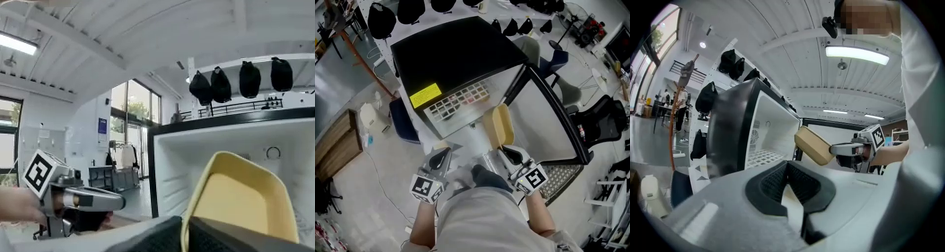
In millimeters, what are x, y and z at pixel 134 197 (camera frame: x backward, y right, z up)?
(-2940, -581, -1658)

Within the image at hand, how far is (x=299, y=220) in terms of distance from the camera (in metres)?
0.170

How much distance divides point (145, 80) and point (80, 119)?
312.7 centimetres

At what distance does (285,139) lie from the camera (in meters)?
0.284

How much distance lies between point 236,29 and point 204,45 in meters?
0.502

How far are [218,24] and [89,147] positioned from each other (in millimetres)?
3794

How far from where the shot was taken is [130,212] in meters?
2.060

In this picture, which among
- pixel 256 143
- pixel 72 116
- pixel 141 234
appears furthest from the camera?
pixel 72 116

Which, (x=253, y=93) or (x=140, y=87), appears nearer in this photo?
(x=253, y=93)

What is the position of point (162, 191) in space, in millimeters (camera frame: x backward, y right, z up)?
(-306, 7, -158)

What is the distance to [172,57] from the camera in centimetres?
201.0

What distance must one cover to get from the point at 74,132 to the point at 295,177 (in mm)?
3839

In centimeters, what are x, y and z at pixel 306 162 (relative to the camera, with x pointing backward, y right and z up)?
(-19.1, 34.4, -7.1)

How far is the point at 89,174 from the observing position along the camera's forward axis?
3.357 m

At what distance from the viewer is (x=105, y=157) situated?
3.892 meters

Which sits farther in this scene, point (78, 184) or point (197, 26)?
point (197, 26)

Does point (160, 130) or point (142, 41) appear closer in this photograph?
point (160, 130)

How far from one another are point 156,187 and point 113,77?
2758 mm

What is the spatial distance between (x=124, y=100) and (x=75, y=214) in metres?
4.972

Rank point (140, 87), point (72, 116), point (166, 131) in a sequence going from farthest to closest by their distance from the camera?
1. point (140, 87)
2. point (72, 116)
3. point (166, 131)

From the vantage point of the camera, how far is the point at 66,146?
2.820m

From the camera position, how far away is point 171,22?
64.41 inches

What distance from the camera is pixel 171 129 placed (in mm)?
312
